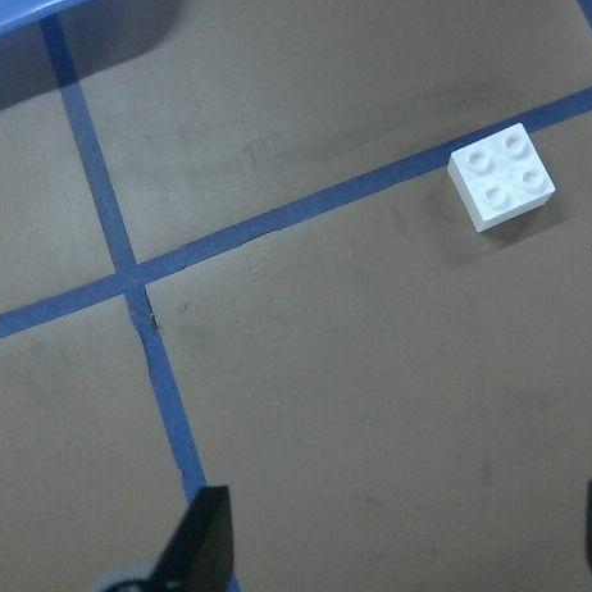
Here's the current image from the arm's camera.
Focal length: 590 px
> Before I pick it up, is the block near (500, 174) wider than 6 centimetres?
no
